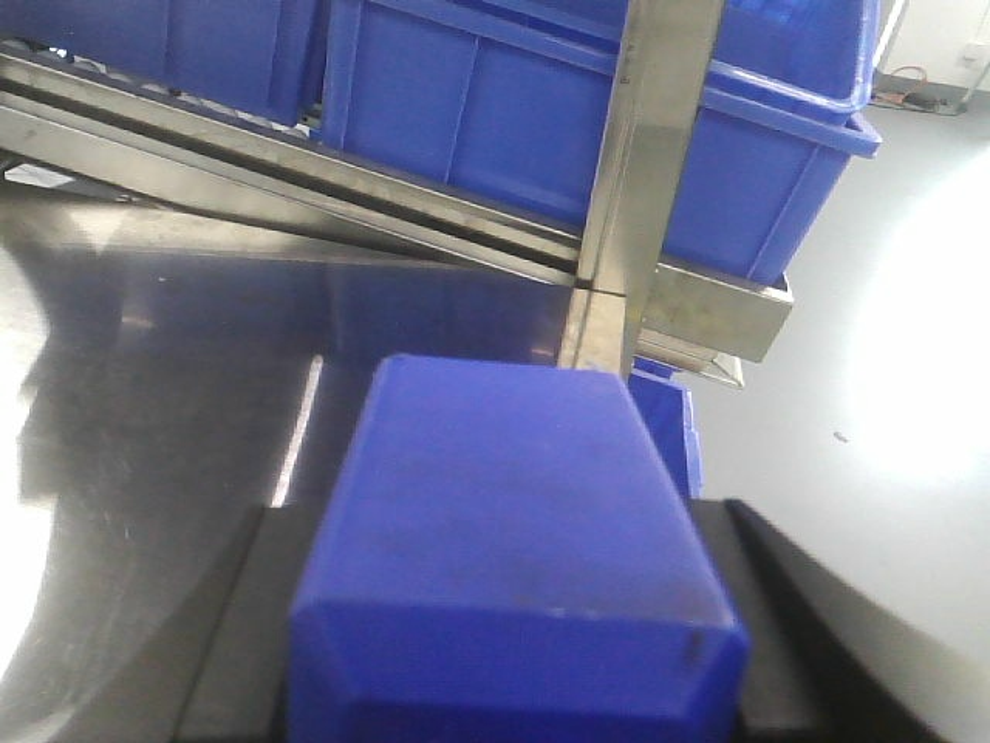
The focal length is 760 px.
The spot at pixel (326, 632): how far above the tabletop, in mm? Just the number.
250
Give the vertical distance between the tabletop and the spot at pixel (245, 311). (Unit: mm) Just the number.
0
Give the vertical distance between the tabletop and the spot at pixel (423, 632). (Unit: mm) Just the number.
250
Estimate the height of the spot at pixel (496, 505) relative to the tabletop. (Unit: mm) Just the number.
249
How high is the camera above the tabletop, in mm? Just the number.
310
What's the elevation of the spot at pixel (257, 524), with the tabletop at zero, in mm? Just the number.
231
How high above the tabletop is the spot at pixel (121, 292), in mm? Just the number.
0
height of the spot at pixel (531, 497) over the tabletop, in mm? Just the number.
249
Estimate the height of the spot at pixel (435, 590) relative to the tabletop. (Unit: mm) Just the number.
251
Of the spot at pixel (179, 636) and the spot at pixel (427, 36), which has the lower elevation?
spot at pixel (427, 36)
